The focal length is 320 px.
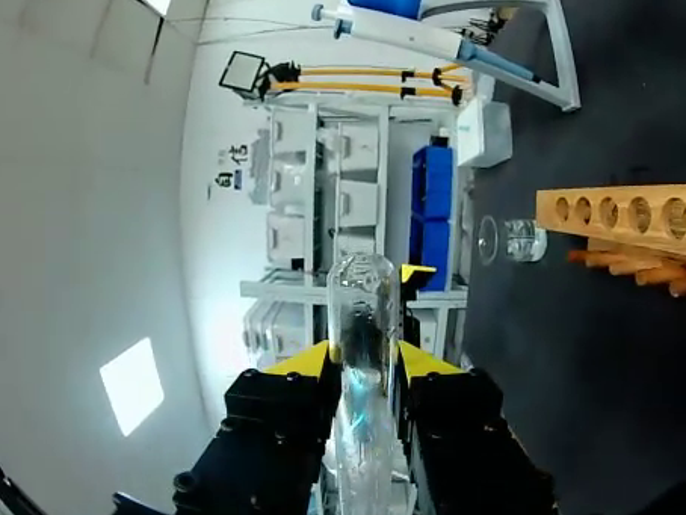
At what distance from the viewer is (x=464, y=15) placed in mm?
1971

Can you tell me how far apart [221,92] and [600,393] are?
2866mm

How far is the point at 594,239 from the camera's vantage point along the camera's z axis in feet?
0.796

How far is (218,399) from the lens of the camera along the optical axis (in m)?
2.842

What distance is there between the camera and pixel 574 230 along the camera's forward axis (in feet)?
0.631

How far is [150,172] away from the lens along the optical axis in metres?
2.030

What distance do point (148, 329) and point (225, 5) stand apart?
115.06 inches

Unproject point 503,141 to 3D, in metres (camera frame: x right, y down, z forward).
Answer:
(0.270, -0.193, 0.461)

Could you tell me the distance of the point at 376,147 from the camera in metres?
1.711

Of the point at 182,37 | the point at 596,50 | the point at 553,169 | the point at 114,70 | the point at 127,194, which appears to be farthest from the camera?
the point at 182,37

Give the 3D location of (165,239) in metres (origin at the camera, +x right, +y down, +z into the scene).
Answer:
(-1.462, -0.119, 2.330)

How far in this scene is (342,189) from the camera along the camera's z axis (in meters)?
1.724

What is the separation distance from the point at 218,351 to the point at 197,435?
1.063 m

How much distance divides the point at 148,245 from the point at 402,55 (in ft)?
8.057

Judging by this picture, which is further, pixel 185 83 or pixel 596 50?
pixel 185 83

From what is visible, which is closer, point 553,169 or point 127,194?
point 553,169

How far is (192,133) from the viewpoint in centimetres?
236.9

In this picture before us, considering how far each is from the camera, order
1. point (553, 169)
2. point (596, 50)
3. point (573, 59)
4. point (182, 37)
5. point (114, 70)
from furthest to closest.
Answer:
point (182, 37) > point (114, 70) > point (553, 169) > point (573, 59) > point (596, 50)

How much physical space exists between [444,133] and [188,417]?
129.07 inches

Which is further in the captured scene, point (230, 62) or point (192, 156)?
point (192, 156)

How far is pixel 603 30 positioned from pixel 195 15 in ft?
10.341

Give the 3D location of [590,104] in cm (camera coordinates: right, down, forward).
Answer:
(26.6, -16.0, 23.7)

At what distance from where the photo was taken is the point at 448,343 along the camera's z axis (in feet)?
7.159
